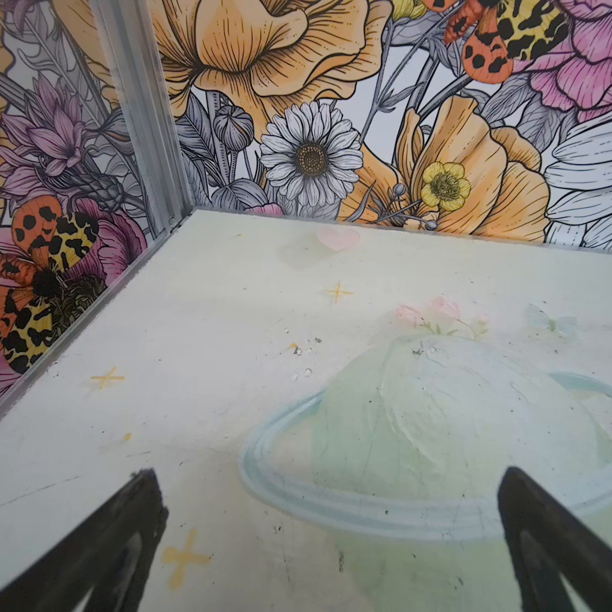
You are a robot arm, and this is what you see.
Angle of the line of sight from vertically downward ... 49°
